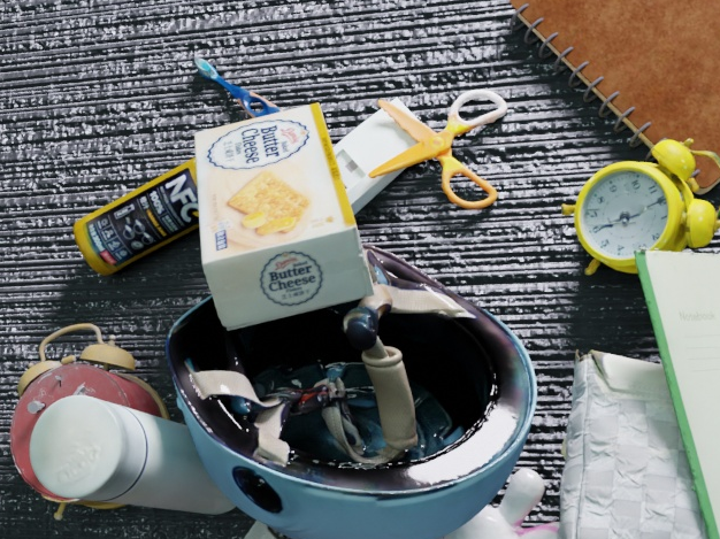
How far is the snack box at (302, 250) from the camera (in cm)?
76.1
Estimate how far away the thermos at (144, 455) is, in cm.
76.3
